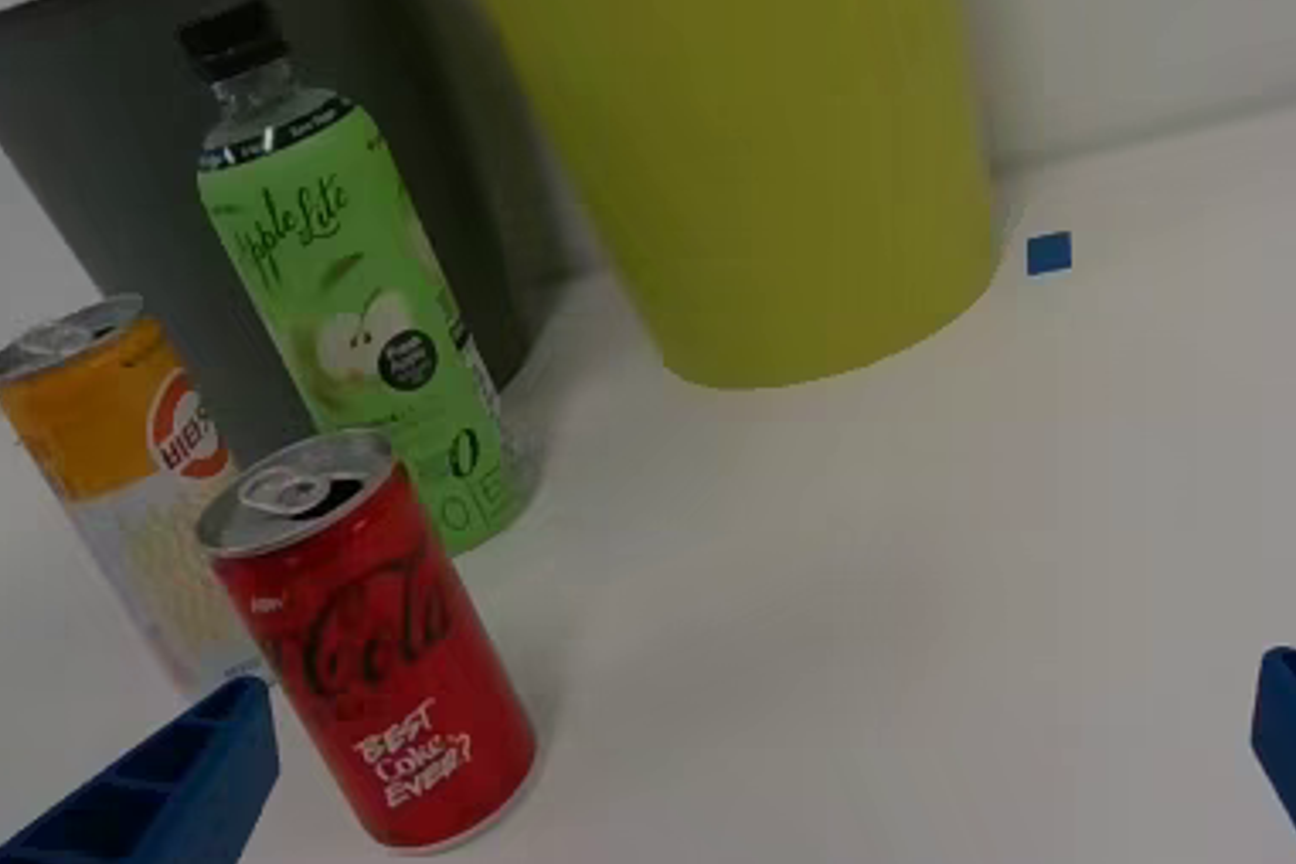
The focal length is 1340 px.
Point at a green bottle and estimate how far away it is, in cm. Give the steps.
Location: (314, 219)
Opposite edges: (214, 14), (479, 543)
Size in pixels = √((479 - 214)² + (543 - 14)²) = 592 px
Real size ≈ 20.5 cm
Depth = focal length · real size / size in pixels = 1340 · 20.5 / 592 = 46.4 cm
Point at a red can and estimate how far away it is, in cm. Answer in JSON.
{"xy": [338, 566], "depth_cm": 31.6}
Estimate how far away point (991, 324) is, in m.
0.527
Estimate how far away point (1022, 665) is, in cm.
35.3
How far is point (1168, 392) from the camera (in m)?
0.447
